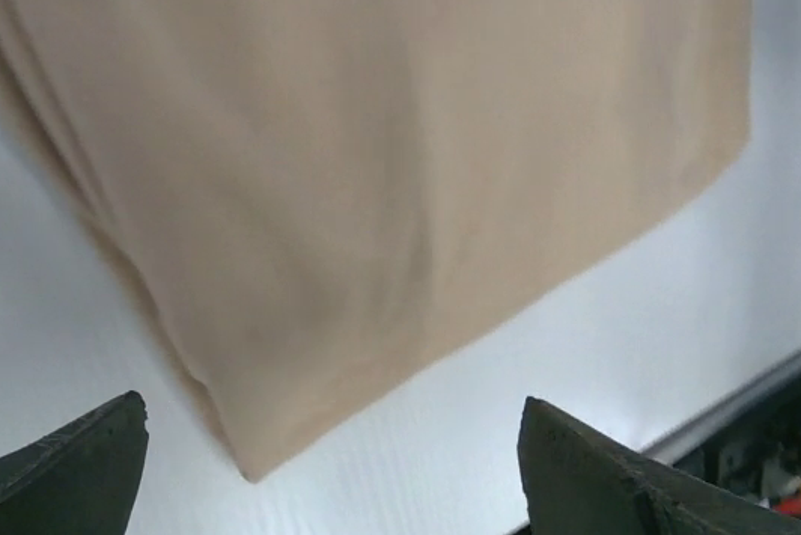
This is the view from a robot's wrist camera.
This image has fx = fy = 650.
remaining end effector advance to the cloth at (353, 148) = 10 cm
